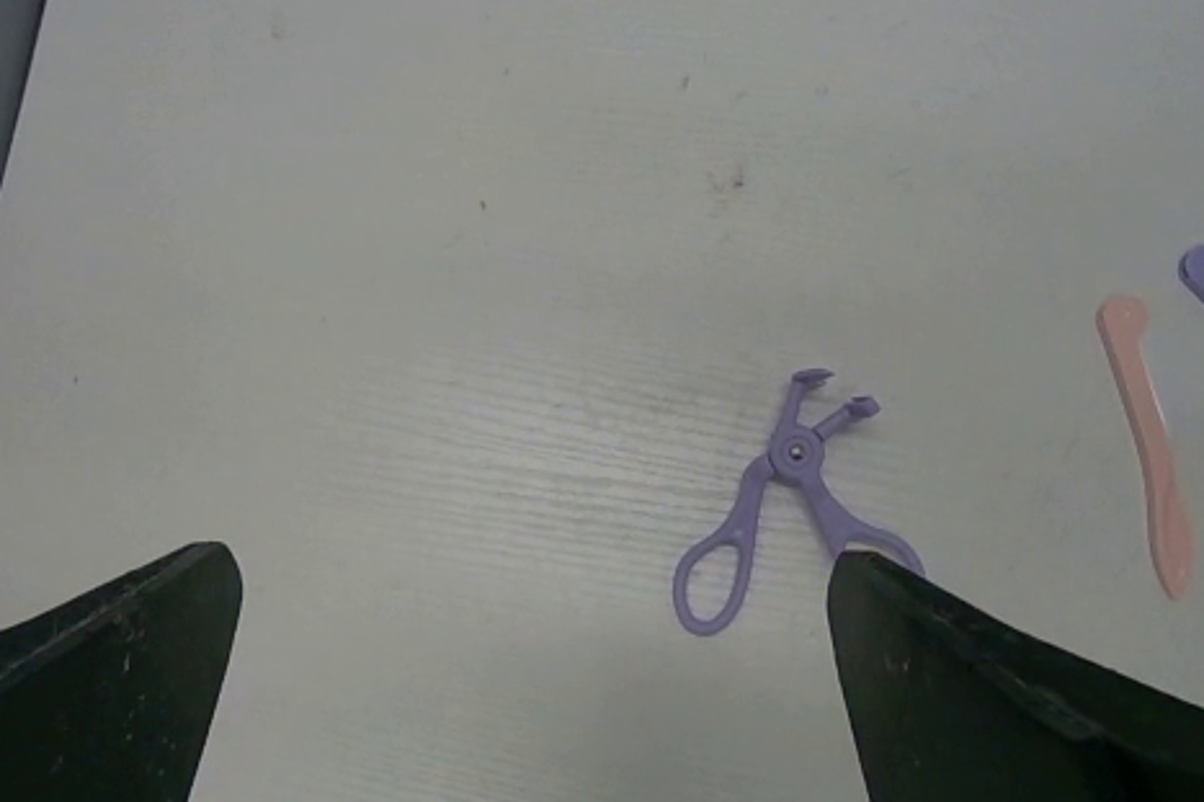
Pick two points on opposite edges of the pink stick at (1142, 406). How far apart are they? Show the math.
True span ≈ 10.4 cm
Opposite edges: (1116, 294), (1185, 588)
Span in the image = √((1185 - 1116)² + (588 - 294)²) = 302 px
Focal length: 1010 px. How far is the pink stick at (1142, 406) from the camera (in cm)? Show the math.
Distance = focal length × true span / span in the image = 1010 × 10.4 / 302 = 34.8 cm
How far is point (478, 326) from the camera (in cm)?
37.2
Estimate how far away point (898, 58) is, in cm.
37.2
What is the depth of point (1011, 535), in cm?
34.5
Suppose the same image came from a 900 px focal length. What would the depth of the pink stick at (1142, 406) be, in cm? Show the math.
Distance = focal length × true span / span in the image = 900 × 10.4 / 302 = 31.0 cm
